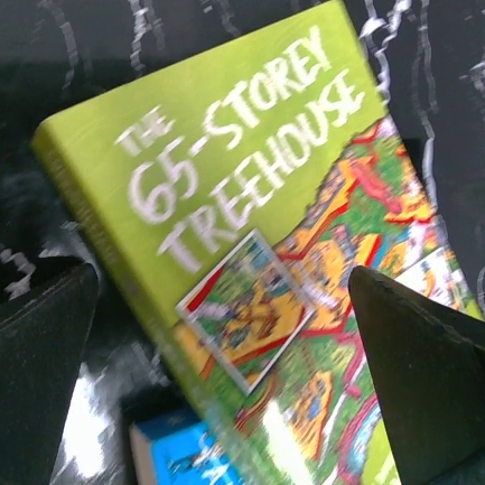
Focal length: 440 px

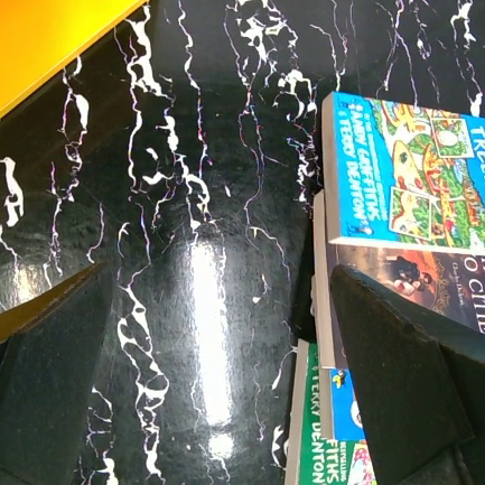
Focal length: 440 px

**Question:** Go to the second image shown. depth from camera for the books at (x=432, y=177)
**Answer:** Approximately 37.0 cm

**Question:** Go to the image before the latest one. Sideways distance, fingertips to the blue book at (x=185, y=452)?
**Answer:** 1.4 cm to the left

